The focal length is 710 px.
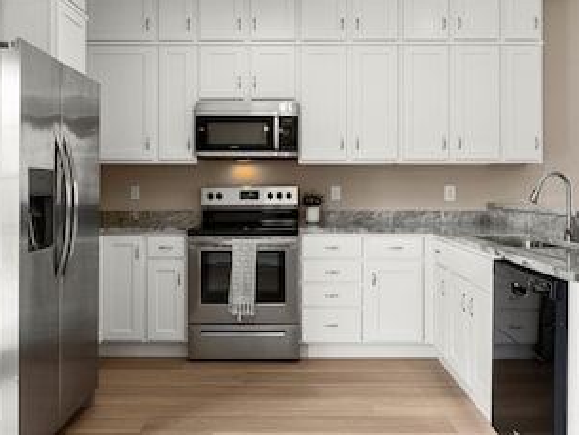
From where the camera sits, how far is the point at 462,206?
5519 mm

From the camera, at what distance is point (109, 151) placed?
510 cm

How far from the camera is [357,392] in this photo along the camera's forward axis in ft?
13.7

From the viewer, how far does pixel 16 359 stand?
9.14ft

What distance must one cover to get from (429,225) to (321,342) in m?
1.29

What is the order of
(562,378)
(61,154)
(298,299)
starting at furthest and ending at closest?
(298,299)
(61,154)
(562,378)

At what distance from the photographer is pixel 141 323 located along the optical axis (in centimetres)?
495

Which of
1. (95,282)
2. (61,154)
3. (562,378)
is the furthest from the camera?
(95,282)

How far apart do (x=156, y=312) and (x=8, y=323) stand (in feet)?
7.22

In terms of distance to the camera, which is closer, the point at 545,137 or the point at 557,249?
the point at 557,249

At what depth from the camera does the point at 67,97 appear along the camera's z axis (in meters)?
3.28

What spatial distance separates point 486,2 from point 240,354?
3.05 m

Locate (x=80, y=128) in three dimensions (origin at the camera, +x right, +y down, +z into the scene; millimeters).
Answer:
(-1032, -443, 3479)

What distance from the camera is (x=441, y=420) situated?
3.65 meters

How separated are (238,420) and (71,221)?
4.32 ft

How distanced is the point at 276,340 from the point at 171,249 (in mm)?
961

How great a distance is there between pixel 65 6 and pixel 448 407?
3097 mm

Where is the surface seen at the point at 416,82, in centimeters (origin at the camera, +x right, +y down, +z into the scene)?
(93, -98, 509)

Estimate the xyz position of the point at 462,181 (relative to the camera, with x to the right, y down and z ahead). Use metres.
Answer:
(1.35, -0.29, 5.51)

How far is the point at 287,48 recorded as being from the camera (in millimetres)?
5099

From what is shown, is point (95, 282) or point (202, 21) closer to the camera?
point (95, 282)

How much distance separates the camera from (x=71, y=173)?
3.29 m

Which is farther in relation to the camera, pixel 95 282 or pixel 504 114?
pixel 504 114
